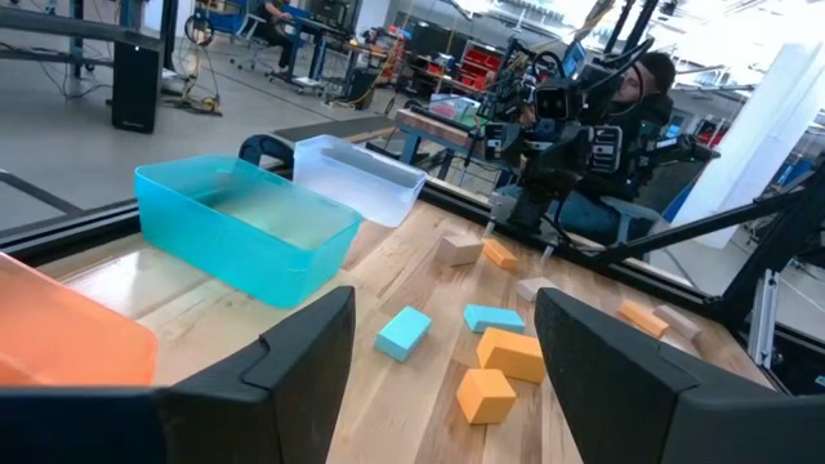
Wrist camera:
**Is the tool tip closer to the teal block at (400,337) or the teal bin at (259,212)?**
the teal block

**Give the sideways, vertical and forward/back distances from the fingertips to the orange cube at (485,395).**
0.041 m to the right / 0.159 m down / 0.152 m forward

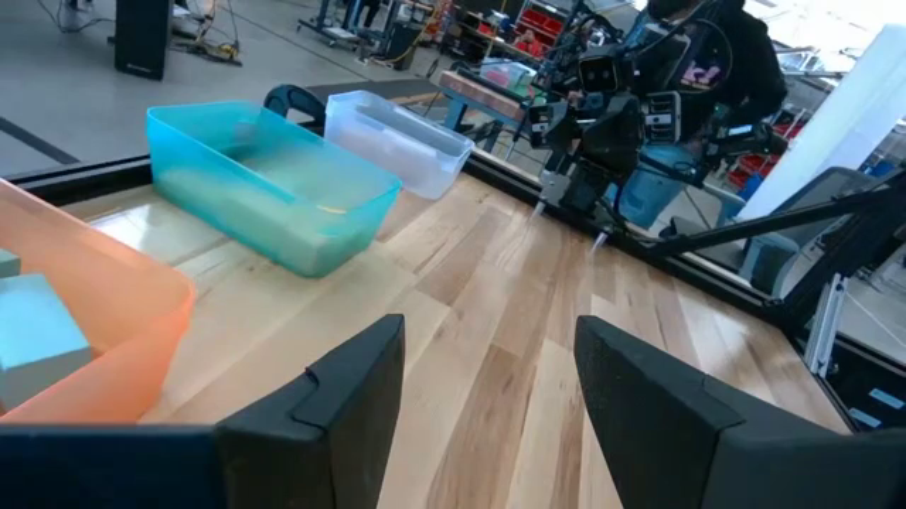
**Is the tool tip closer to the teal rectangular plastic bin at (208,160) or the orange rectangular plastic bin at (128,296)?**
the orange rectangular plastic bin

